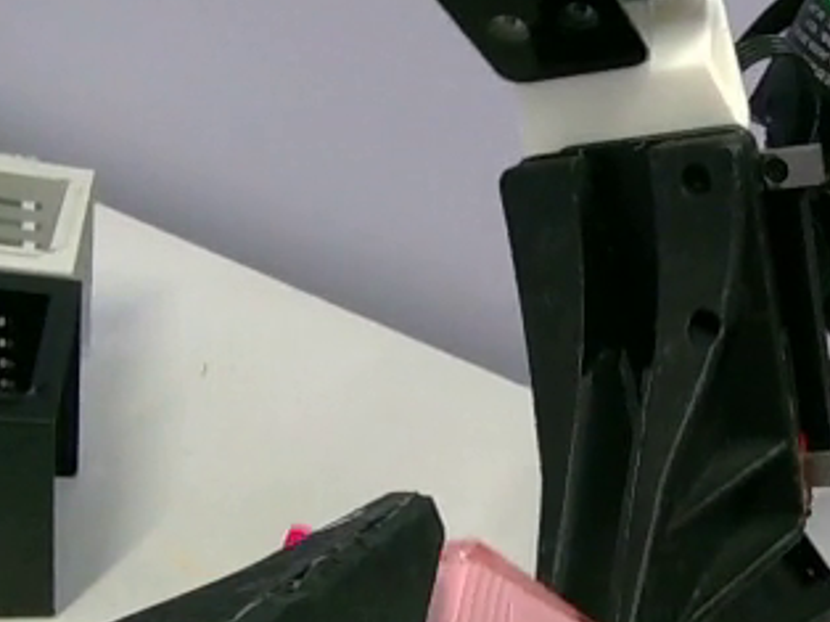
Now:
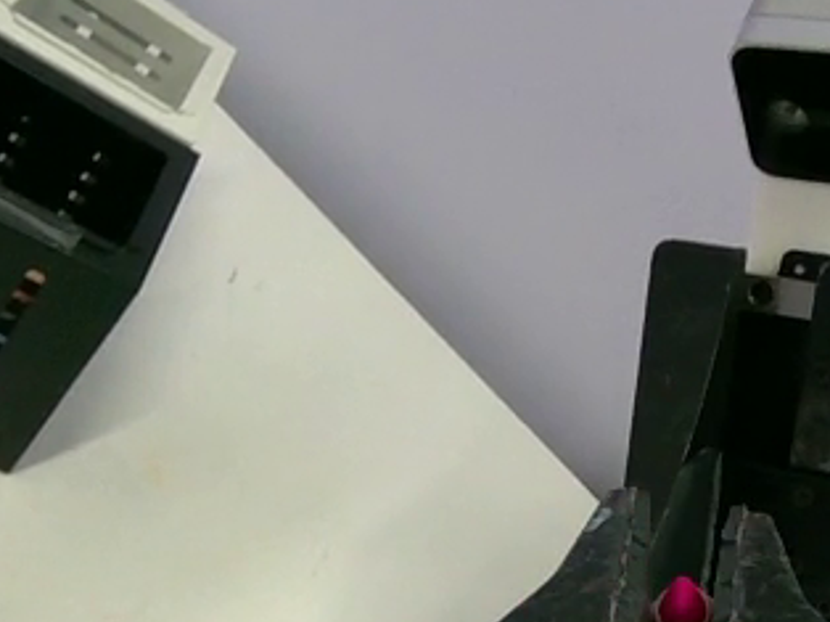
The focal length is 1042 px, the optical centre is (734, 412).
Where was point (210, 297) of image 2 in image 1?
[189, 397]
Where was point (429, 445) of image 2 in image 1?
[440, 445]
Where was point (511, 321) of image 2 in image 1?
[481, 302]
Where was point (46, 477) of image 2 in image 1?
[90, 606]
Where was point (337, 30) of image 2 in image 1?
[209, 108]
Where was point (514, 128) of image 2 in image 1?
[397, 125]
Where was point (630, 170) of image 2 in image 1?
[514, 116]
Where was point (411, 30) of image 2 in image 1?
[268, 78]
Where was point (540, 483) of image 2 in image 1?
hidden
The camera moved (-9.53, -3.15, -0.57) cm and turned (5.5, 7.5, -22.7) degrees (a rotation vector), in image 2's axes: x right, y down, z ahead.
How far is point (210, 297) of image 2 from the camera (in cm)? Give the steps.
Match in image 1: (189, 397)
Lens distortion: small
Corrected for the turn = (189, 397) rotated by (-5.5, -7.5, 22.7) degrees = (43, 244)
Shift in x = 43 − 210 = -167 px
Pixels from centre = 43 − 734 = -691 px
Depth = (focal length × move right − pixels from centre × move ahead) / shift = (1042 × (-9.53) − (-691) × (-0.57)) / (-167) = (-9930.26 − 393.87) / (-167) = -10324.13 / (-167) = 61.8 cm
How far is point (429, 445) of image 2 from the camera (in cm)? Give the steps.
Match in image 1: (440, 445)
Lens distortion: small
Corrected for the turn = (440, 445) rotated by (-5.5, -7.5, 22.7) degrees = (279, 397)
Shift in x = 279 − 429 = -150 px
Pixels from centre = 279 − 734 = -455 px
Depth = (focal length × move right − pixels from centre × move ahead) / shift = (1042 × (-9.53) − (-455) × (-0.57)) / (-150) = (-9930.26 − 259.35) / (-150) = -10189.61 / (-150) = 67.9 cm
